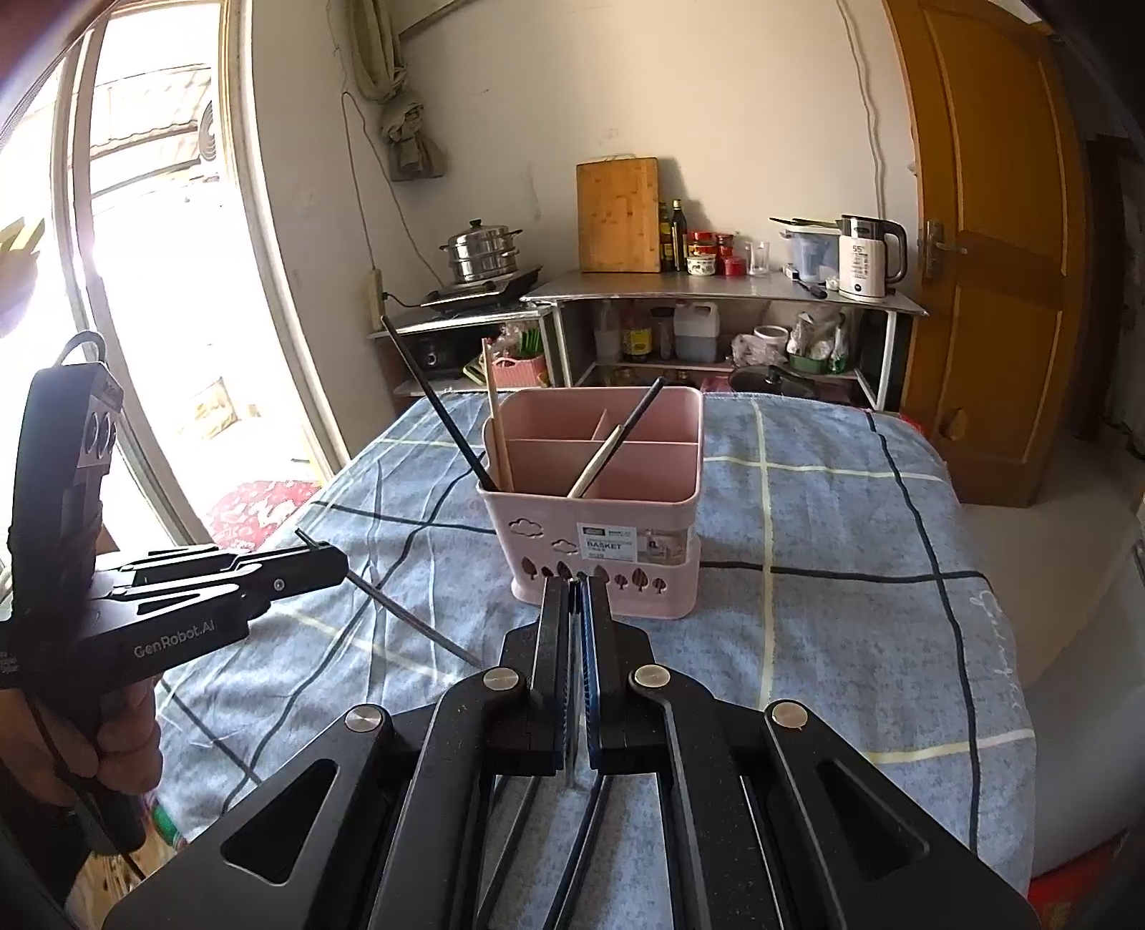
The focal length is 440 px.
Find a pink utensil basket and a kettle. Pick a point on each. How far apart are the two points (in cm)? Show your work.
Pink utensil basket: at (637, 511), depth: about 26.1 cm
Kettle: at (864, 279), depth: about 88.4 cm
Difference across the image: about 92.5 cm
Depth difference = 88.4 - 26.1 = 62.3 cm
Distance = sqrt(difference across the image^2 + depth difference^2) = sqrt(92.5^2 + 62.3^2) = 111.5 cm
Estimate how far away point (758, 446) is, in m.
0.471
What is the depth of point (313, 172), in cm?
104.0
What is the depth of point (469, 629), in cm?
32.4
